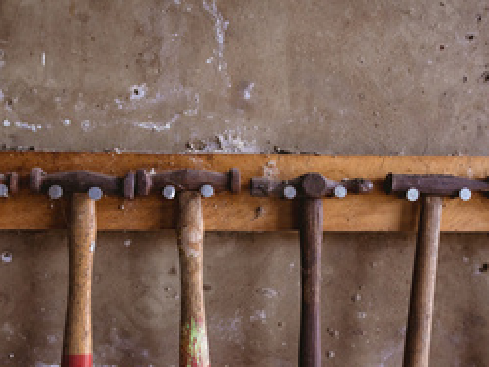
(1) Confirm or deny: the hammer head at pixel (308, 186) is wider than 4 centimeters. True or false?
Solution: False
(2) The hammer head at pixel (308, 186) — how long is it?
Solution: Approximately 11.4 centimeters
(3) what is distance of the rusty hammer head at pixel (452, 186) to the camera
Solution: Approximately 70.7 centimeters
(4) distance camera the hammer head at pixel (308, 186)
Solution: Approximately 69.7 centimeters
